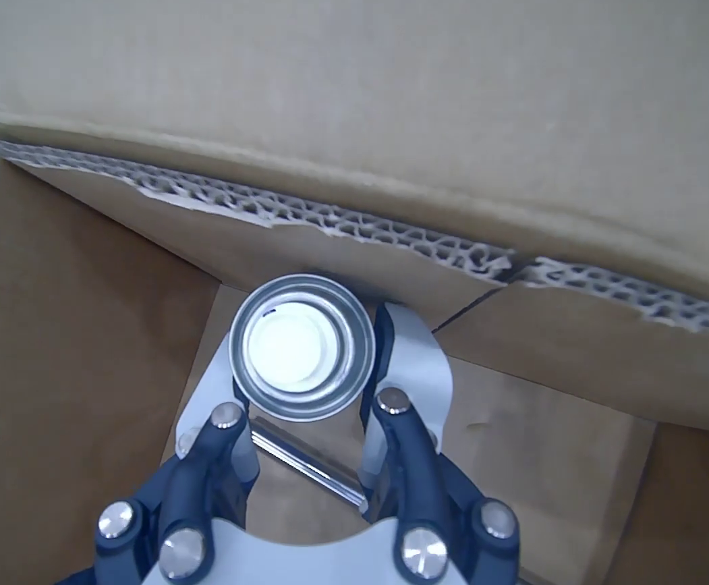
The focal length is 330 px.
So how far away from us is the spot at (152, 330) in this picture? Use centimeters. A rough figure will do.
17 centimeters
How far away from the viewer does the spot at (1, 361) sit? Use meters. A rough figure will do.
0.10 meters
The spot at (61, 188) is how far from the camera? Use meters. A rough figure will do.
0.11 meters
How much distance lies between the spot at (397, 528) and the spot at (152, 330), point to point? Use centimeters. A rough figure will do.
17 centimeters
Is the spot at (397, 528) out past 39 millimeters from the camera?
Yes
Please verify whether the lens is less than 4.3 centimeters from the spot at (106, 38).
No
